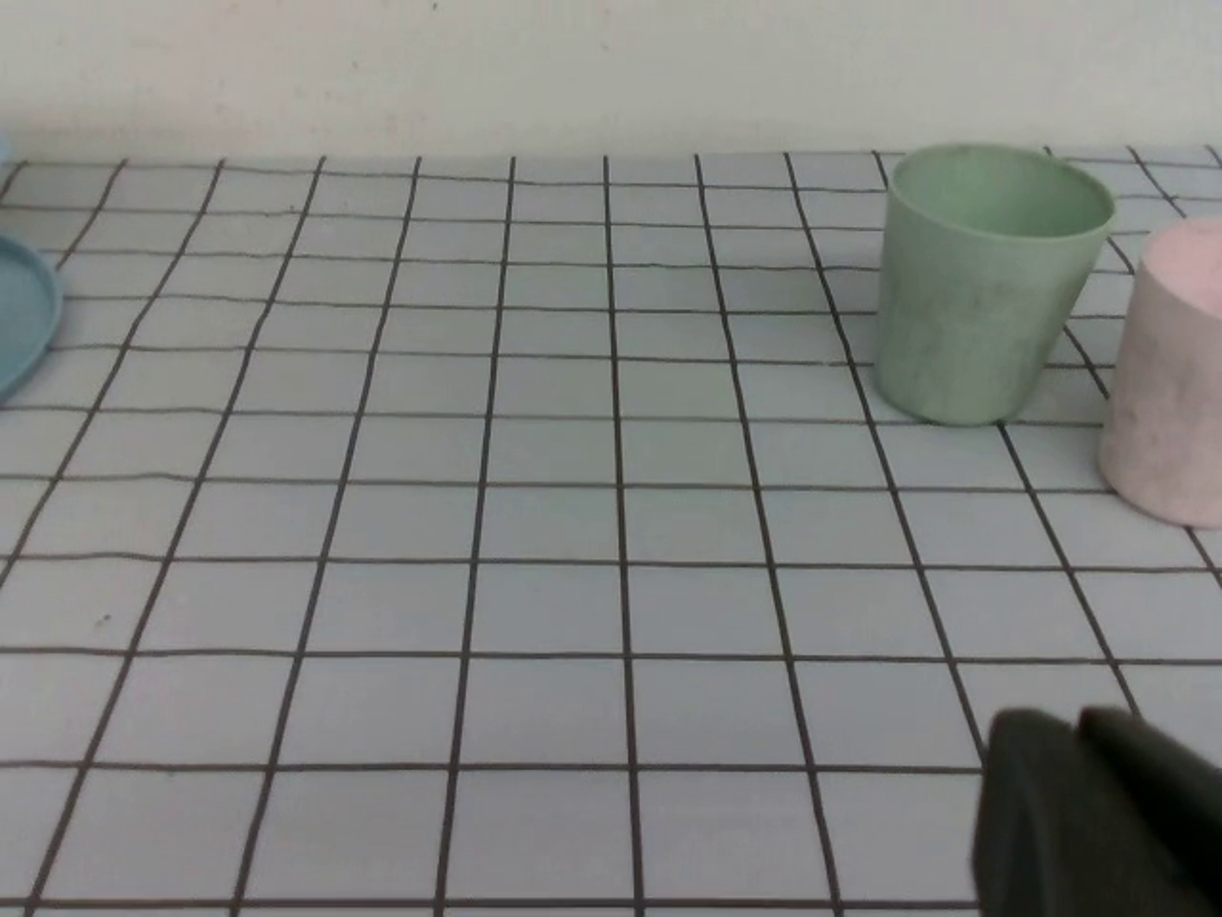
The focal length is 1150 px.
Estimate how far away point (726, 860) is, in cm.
27.0
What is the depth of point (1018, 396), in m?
0.398
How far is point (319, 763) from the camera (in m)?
0.284
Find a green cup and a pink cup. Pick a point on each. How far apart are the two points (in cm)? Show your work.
Green cup: at (991, 281), depth ~ 35.9 cm
Pink cup: at (1175, 373), depth ~ 34.4 cm
Offset across the image ~ 5.7 cm
Depth offset = 35.9 - 34.4 = 1.5 cm
Total distance = sqrt(offset across the image**2 + depth offset**2) = sqrt(5.7**2 + 1.5**2) = 5.9 cm
